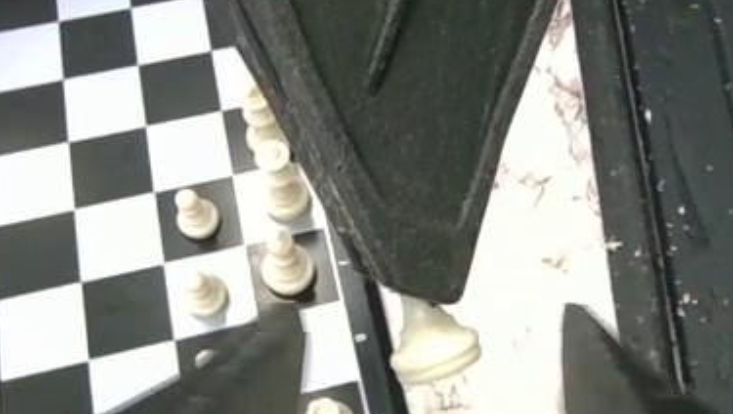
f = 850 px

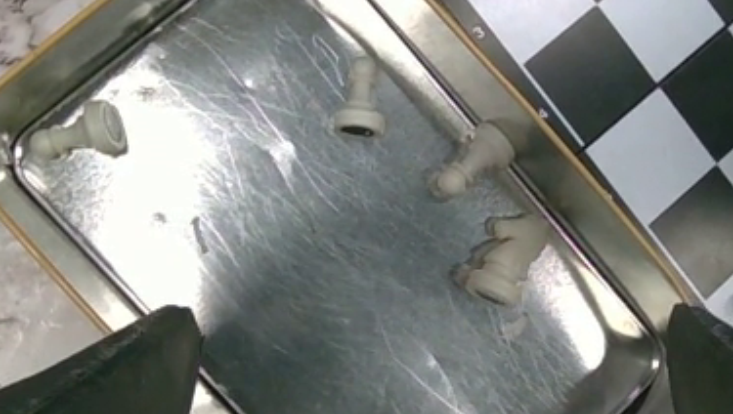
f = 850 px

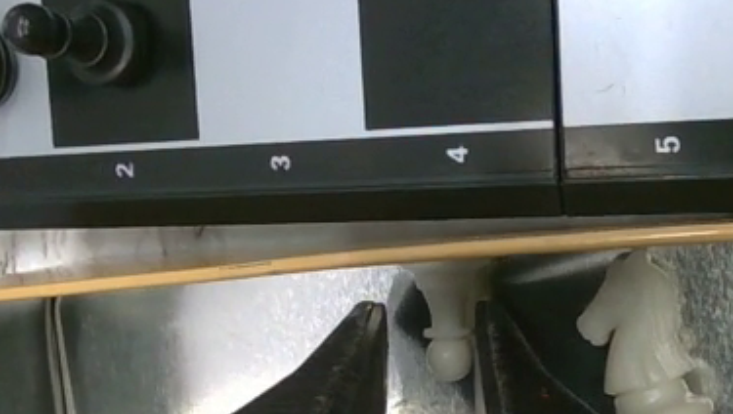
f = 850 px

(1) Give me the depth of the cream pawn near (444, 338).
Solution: roughly 145 mm
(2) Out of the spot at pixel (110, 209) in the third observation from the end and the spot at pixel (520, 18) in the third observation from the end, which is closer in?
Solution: the spot at pixel (520, 18) in the third observation from the end
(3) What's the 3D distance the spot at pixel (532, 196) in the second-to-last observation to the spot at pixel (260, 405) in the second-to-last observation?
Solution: roughly 106 mm
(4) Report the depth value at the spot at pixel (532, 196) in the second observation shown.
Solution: roughly 269 mm
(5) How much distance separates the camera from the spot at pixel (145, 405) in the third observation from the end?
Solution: roughly 101 mm
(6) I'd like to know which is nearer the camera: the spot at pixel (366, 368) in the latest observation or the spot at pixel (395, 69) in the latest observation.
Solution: the spot at pixel (366, 368) in the latest observation
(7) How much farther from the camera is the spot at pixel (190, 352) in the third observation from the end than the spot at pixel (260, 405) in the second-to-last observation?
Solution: 62 mm
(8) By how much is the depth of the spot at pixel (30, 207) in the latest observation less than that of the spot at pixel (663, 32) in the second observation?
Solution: 92 mm
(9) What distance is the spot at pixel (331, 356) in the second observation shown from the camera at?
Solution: roughly 262 mm
